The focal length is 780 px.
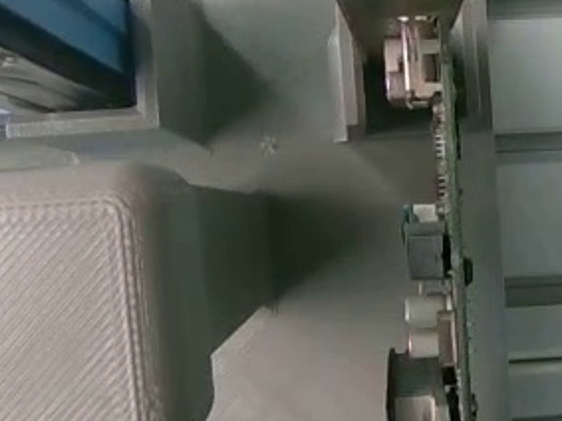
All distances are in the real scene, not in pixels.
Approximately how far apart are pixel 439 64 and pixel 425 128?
7.9cm

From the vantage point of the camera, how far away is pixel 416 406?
137 millimetres

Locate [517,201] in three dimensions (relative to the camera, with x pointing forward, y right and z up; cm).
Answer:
(21.0, 6.5, 0.3)

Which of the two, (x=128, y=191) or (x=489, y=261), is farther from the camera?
(x=489, y=261)

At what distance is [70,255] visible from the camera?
0.237 ft

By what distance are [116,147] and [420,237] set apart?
9.3 cm

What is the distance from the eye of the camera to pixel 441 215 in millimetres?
151

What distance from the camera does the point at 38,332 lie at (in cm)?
7.3

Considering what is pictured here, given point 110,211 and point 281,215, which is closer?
point 110,211

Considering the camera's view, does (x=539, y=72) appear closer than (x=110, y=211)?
No

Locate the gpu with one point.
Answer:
(453, 356)

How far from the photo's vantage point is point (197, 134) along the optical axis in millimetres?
203

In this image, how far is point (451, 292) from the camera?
0.132 metres

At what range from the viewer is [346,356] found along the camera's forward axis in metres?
0.211

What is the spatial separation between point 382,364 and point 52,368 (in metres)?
0.148

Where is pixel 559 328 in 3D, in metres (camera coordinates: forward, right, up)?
(0.209, 0.077, -0.033)

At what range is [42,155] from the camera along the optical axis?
21.5cm

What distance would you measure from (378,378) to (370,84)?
8.1 centimetres
